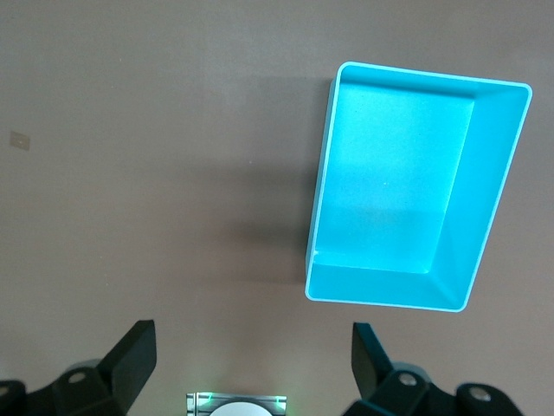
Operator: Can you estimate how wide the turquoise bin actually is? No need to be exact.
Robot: 24 cm
